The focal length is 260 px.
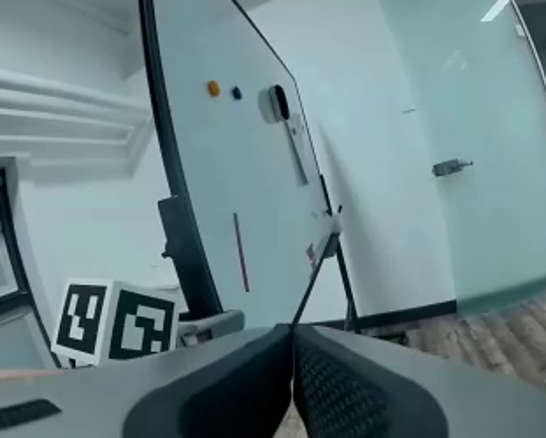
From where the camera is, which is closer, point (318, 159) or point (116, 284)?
point (116, 284)

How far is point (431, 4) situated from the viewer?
1223 mm

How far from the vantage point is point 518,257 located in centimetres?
132.7

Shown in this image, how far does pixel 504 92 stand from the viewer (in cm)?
117.8

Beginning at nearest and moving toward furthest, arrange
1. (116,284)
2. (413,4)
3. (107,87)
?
(116,284) < (413,4) < (107,87)

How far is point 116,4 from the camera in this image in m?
1.951

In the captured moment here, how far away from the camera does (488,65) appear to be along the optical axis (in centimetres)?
117.9

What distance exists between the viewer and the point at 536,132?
114.6 cm

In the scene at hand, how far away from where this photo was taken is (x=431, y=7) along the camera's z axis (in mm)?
1228

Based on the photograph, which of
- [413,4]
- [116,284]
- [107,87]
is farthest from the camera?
[107,87]

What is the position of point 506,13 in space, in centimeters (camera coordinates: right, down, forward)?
(149.9, -130.6, 104.3)

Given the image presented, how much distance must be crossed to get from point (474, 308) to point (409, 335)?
1.602 ft

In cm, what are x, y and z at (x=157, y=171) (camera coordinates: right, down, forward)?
(-103.0, -40.6, 223.8)

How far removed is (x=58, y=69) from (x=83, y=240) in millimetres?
1349

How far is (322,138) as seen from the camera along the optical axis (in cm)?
166.8

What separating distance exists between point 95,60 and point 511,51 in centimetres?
324.9

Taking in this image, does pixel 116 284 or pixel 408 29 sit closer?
pixel 116 284

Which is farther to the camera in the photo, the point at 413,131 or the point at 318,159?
the point at 318,159

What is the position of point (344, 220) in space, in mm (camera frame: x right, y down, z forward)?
(475, 16, 1714)

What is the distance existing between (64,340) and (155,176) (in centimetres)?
230.4

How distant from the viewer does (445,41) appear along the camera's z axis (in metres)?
1.249

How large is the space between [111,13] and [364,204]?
2.980 m

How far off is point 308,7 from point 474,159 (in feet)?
4.998
